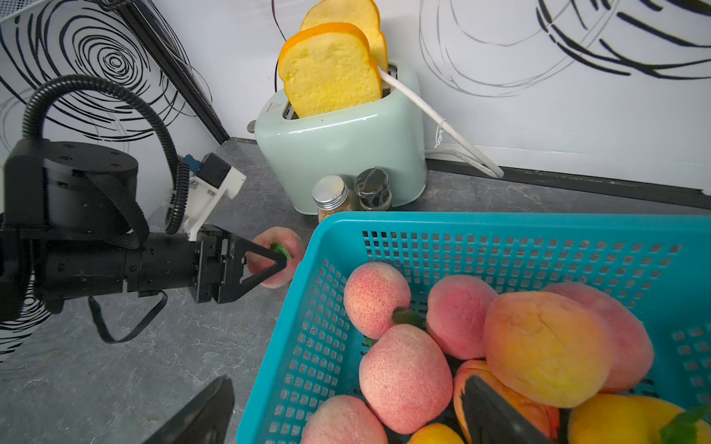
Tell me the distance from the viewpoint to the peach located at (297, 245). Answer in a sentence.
Its depth is about 335 mm.
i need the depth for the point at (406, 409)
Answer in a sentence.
The depth is 194 mm.
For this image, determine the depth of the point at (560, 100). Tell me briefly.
Maybe 324 mm.
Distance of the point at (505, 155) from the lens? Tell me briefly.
About 397 mm.
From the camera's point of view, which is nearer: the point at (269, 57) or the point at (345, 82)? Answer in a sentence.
I'd say the point at (345, 82).
